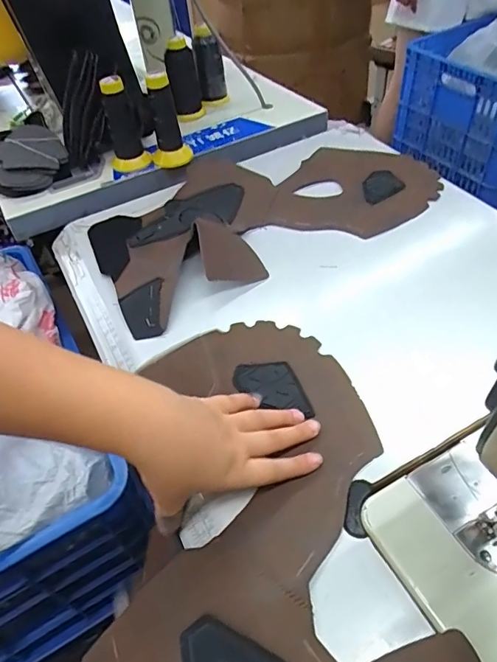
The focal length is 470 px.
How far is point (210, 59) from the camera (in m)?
0.810
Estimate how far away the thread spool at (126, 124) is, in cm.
69.9
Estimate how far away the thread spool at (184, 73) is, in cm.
80.1
